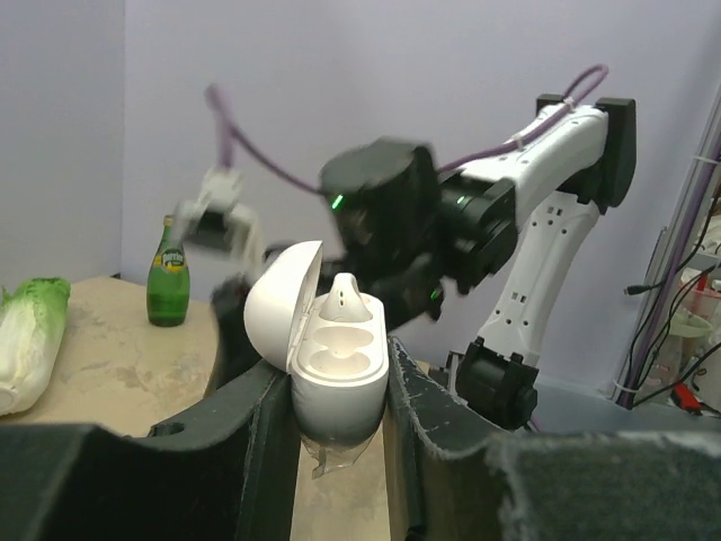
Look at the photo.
**Tell me the distance from the viewpoint to the point at (305,109). (Unit: inches)**
31.1 in

**Tell me the distance from the viewpoint to the point at (193,425). (Unit: inches)**
2.9 in

**Tell me the distance from the viewpoint to the point at (256,257). (Unit: inches)**
10.7 in

**Tell me the distance from the viewpoint to the point at (491,380). (Unit: inches)**
19.0 in

**Tell me the distance from the viewpoint to the point at (635,318). (Unit: inches)**
29.1 in

